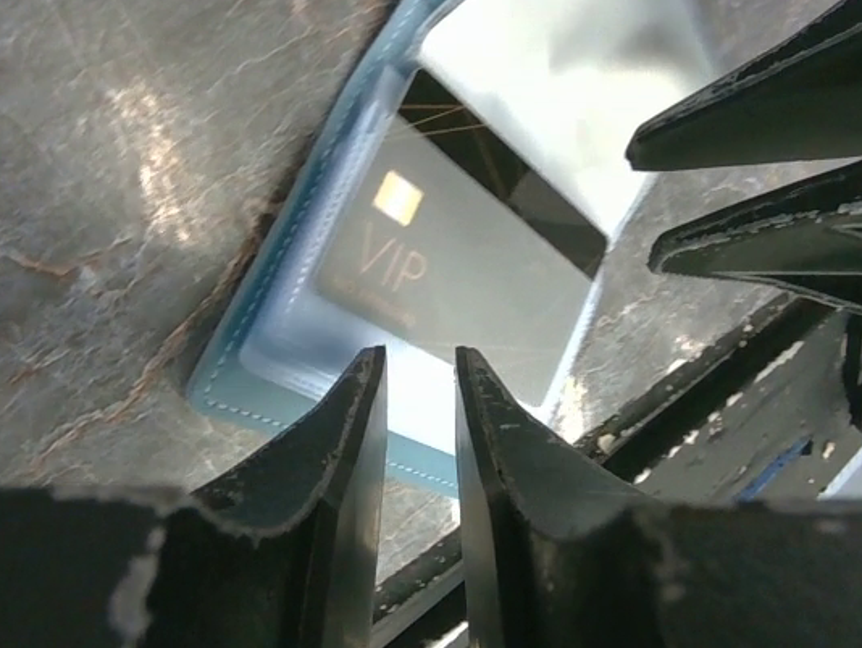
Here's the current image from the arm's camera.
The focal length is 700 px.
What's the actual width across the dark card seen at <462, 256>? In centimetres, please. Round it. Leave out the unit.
5
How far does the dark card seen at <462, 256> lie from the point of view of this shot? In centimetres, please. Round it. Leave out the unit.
17
